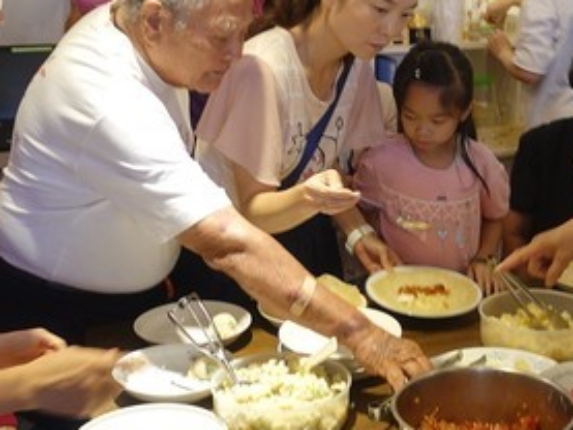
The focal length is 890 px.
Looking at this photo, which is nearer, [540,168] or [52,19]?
[540,168]

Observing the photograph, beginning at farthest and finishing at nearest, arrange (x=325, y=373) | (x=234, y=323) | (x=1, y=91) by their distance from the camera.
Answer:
1. (x=1, y=91)
2. (x=234, y=323)
3. (x=325, y=373)

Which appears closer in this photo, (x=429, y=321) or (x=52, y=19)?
(x=429, y=321)

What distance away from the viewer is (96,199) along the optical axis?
6.91ft

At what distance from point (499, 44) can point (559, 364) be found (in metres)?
2.87

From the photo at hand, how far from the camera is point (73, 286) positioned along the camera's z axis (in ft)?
7.33

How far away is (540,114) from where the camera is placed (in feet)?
13.5

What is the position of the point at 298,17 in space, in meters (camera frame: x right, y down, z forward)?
(0.04, -0.57, 2.56)

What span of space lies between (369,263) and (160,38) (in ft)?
2.90

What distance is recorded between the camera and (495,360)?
1.79 meters

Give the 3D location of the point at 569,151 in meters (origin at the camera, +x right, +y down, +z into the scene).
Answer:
(0.92, -0.21, 2.82)

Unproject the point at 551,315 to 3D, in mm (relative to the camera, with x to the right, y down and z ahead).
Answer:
(603, 230, 1981)

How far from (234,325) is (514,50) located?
2.55 meters

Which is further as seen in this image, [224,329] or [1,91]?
[1,91]

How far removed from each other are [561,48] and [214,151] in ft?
7.05

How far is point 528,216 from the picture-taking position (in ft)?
9.47

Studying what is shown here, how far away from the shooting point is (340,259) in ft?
9.51

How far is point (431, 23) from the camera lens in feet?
14.4

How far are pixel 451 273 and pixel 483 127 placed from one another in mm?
2589

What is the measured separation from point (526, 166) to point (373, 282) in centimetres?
90

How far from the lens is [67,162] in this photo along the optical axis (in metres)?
2.04

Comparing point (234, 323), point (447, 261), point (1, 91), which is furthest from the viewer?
point (1, 91)

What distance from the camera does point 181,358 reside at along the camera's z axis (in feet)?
6.39
